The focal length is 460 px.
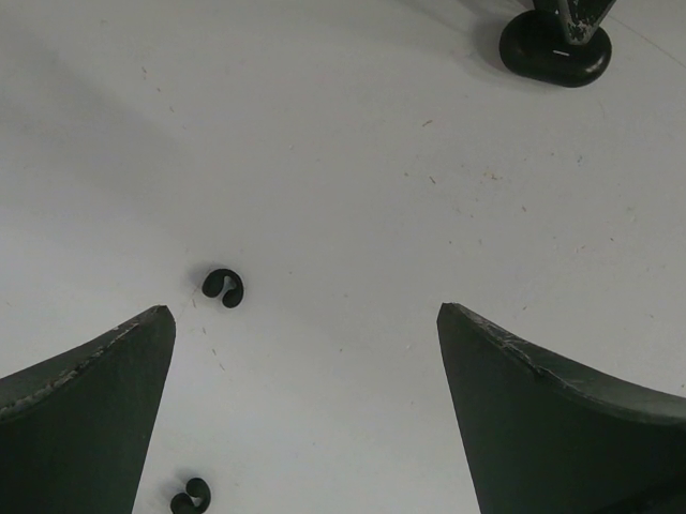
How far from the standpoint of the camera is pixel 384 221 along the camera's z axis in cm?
30.5

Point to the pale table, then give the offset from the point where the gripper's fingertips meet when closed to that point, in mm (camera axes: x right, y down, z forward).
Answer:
[13,162], offset (-209, -83, 143)

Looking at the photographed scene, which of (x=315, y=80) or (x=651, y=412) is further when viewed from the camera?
(x=315, y=80)

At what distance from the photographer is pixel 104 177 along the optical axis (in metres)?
0.295

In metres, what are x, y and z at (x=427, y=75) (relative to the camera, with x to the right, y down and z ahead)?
(0.054, -0.119, 0.306)

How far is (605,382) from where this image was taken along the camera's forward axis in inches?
3.50

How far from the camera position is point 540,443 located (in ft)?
0.281

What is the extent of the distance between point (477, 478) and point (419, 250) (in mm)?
198

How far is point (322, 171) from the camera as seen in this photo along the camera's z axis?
30.2cm

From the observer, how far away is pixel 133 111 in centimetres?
29.6

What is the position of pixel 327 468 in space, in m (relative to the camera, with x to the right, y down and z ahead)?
(-0.011, 0.140, 0.305)

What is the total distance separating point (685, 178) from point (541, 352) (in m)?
0.285

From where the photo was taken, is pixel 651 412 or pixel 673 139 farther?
pixel 673 139

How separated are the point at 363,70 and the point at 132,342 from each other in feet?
0.814

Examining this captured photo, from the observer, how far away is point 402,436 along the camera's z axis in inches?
12.11

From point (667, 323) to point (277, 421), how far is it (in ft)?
0.868

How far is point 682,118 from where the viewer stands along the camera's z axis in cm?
31.5
